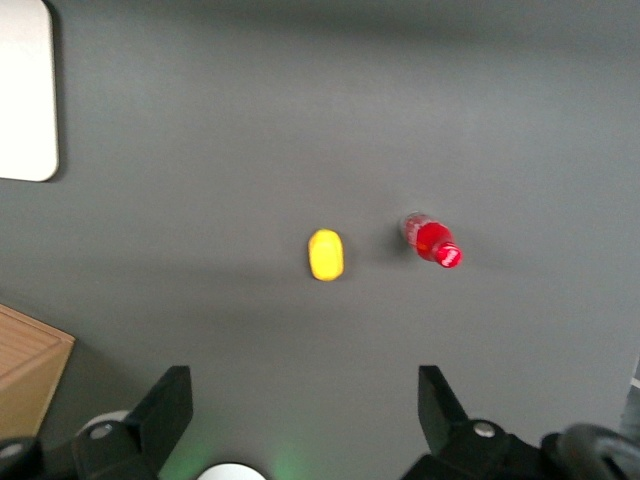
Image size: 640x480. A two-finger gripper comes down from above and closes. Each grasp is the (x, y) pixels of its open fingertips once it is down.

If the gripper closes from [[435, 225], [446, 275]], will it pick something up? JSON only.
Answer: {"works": true}

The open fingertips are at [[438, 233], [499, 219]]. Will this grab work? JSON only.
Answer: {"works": false, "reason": "finger_hits_object"}

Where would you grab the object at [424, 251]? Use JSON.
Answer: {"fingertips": [[416, 260], [468, 244]]}

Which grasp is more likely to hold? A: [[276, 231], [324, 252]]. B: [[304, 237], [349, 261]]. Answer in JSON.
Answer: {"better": "B", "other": "finger_hits_object"}

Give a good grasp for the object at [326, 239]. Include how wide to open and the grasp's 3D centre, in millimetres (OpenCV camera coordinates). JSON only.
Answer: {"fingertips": [[304, 253], [347, 251]], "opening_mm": 67, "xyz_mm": [2, 18, 599]}

